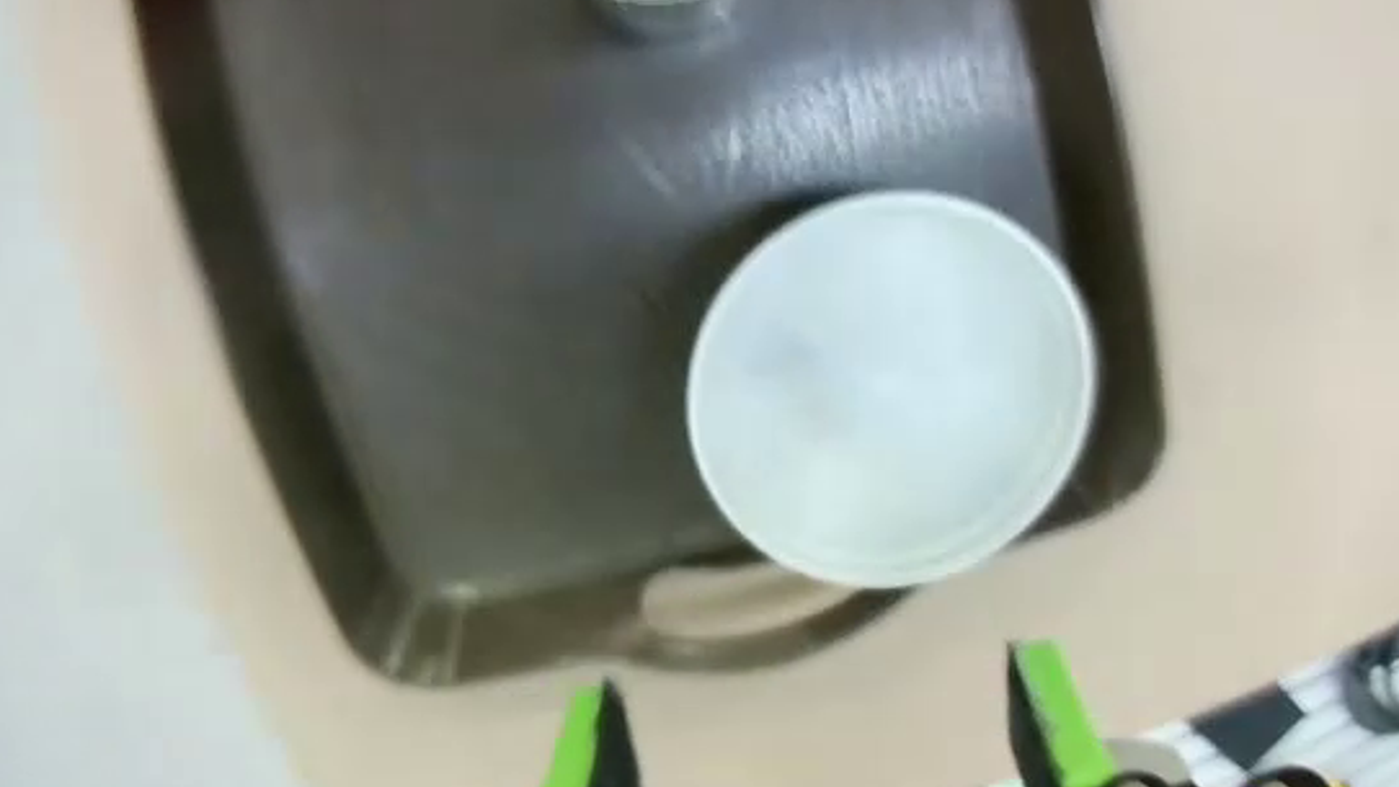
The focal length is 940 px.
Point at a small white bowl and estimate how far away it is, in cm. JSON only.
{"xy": [809, 408], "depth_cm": 30.3}
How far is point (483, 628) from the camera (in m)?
0.322
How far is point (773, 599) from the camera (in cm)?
33.4
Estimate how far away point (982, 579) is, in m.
0.350
